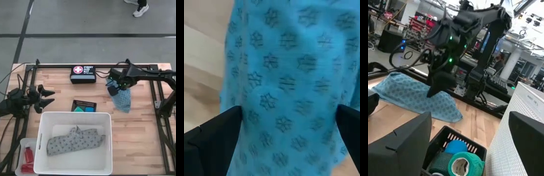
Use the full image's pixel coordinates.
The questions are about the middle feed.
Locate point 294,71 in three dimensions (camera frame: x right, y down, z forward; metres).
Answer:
(0.012, -0.009, 0.085)

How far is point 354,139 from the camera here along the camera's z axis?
0.084m

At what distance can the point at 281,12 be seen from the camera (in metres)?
0.079

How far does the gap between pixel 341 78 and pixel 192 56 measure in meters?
0.135

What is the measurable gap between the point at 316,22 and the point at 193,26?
12.2 cm

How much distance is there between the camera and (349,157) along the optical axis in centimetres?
17.3

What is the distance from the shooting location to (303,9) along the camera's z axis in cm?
7.6

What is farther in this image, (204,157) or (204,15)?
(204,15)

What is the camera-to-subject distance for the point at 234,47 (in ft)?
0.406

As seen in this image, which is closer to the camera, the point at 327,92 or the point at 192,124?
the point at 327,92

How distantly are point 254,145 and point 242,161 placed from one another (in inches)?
0.77

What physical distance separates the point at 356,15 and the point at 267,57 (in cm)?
5.1

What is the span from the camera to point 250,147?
0.340ft

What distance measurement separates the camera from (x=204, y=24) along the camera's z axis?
14.9 centimetres

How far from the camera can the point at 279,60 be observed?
0.086 m

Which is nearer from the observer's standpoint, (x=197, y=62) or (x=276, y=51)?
(x=276, y=51)

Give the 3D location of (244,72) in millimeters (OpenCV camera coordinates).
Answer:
(-16, -10, 98)

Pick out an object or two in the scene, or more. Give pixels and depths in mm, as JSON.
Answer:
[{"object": "cloth", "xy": [302, 83], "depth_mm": 85}]
